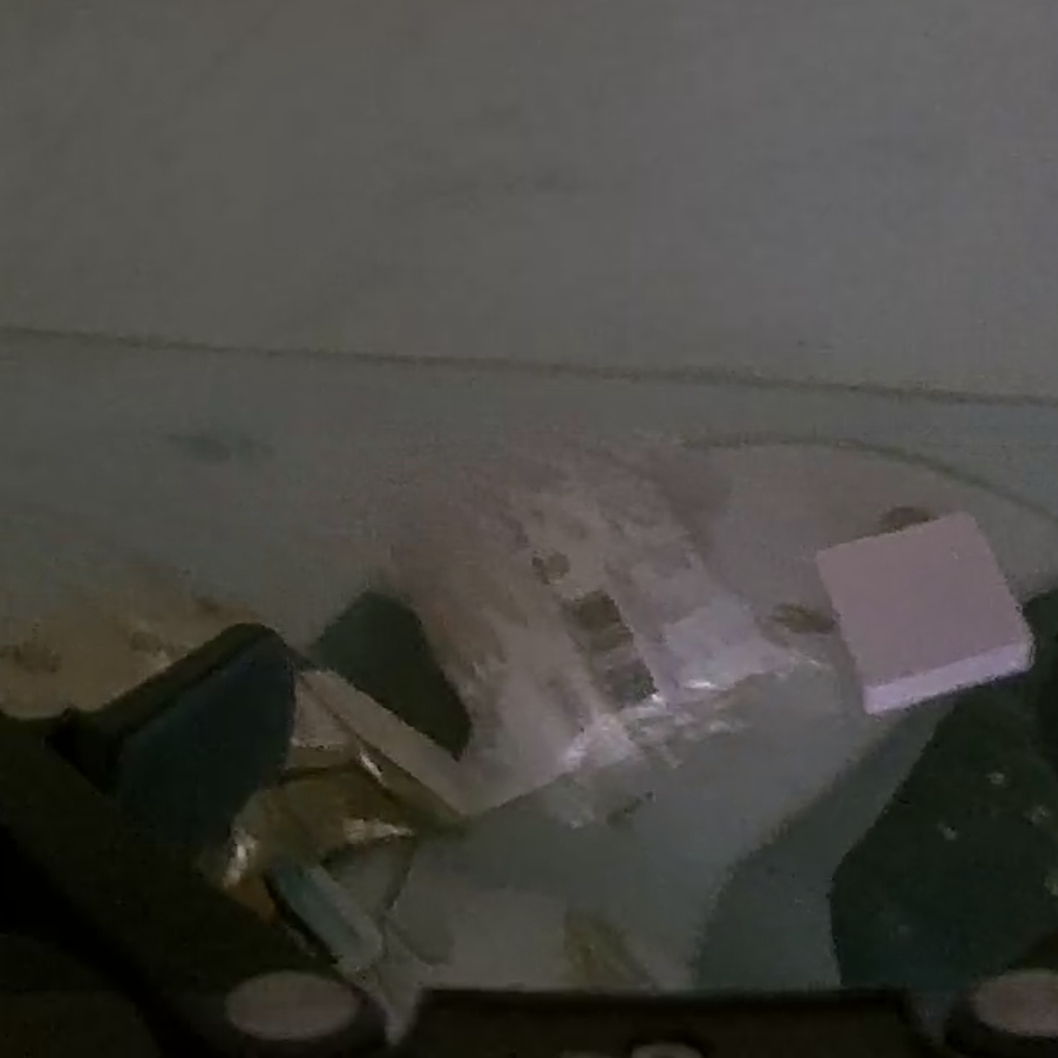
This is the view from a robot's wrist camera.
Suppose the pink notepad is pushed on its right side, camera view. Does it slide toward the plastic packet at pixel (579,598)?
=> yes
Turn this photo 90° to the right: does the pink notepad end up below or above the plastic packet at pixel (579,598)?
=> below
